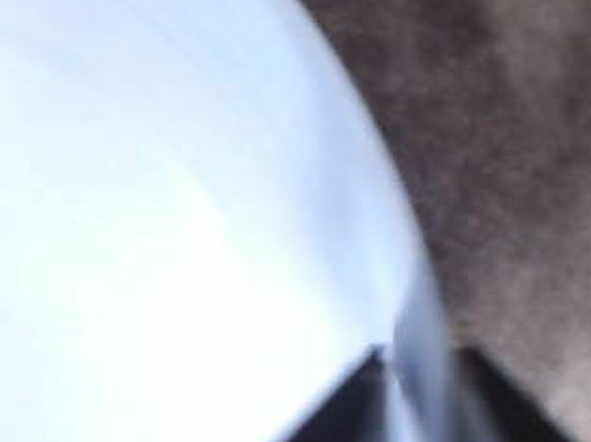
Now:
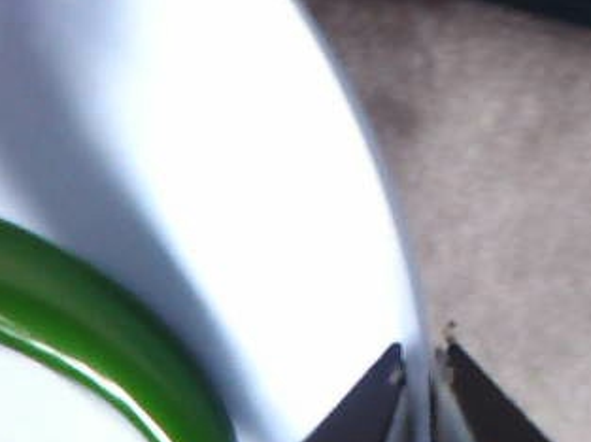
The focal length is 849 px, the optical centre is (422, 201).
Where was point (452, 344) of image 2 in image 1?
on the gripper
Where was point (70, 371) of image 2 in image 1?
out of view
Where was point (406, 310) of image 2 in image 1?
moved
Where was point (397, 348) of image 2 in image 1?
on the gripper
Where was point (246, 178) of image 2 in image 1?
out of view
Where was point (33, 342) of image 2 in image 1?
out of view
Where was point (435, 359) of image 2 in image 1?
on the gripper
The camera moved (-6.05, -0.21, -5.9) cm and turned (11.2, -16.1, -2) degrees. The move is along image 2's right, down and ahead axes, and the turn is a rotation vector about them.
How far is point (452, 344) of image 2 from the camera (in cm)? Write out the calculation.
In image 1: it moves with the camera, so can't triangulate
Depth by eye ≈ 12.9 cm
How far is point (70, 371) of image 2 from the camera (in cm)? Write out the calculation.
In image 1: out of view, so can't triangulate
Depth by eye ≈ 16.2 cm
